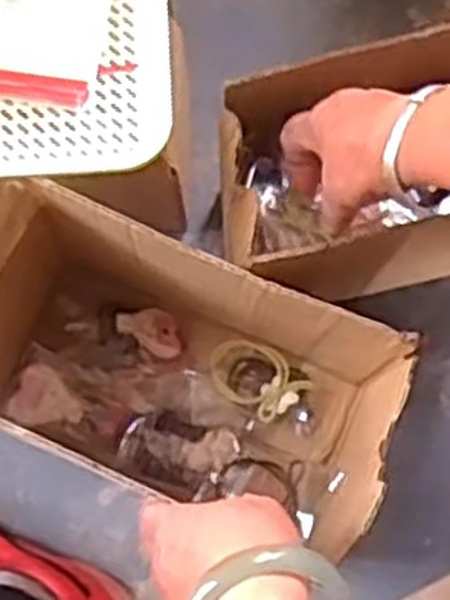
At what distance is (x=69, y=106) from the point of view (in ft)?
1.850

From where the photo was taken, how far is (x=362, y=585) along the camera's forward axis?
701 mm

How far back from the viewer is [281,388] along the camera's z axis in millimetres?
700

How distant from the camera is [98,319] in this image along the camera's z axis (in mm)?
704

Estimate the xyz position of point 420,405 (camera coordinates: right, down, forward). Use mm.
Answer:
(142, 76, 730)

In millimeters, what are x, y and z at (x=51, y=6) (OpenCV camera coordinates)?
(-104, -176, 591)

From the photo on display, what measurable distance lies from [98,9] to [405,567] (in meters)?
0.429

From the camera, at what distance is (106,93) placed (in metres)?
0.573

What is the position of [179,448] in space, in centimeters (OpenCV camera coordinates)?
(-3.1, 10.1, 69.7)

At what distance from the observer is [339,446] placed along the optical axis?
0.711m

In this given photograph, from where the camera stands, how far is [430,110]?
0.480 metres

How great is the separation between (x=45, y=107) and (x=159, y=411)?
0.238 m

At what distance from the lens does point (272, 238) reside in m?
0.612

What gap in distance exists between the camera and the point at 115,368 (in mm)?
707

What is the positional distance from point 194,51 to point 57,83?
0.250 metres

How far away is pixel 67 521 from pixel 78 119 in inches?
11.76

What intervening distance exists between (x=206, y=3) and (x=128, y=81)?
0.851ft
